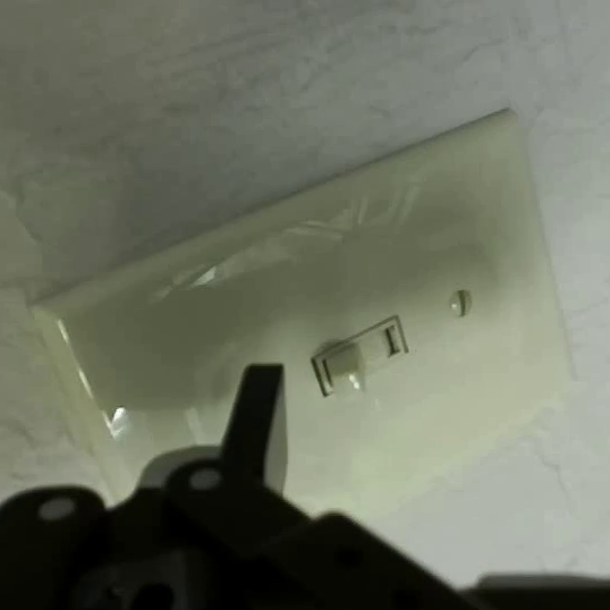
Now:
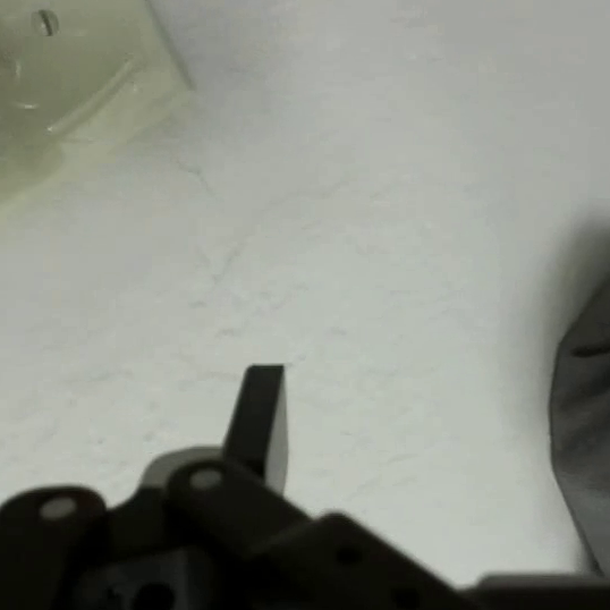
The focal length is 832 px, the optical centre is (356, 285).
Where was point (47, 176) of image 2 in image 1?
[420, 470]
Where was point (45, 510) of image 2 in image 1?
on the gripper
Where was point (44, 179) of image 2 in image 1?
[417, 473]
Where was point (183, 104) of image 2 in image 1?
[561, 395]
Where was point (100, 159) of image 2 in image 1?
[473, 452]
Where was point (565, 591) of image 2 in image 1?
on the gripper
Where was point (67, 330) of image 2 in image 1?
out of view
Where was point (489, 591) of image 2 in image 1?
on the gripper
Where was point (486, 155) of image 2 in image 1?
out of view
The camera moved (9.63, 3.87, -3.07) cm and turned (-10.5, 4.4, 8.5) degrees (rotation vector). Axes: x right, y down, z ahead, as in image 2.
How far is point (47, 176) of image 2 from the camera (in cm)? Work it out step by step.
In image 1: (420, 470)
Lens distortion: small
Corrected for the turn = (420, 470) rotated by (10.5, -4.4, -8.5) degrees = (370, 308)
Parallax in x = 370 - 47 = 323 px
Pixels from centre = 370 - 356 = 14 px
Depth = (focal length * move right - pixels from centre * move ahead) / parallax = (832 * 9.63 - 14 * (-3.07)) / 323 = (8012.16 - (-42.98)) / 323 = 8055.14 / 323 = 24.9 cm
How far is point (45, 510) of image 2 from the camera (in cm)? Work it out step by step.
In image 1: it moves with the camera, so can't triangulate
Estimated depth ~ 10.4 cm
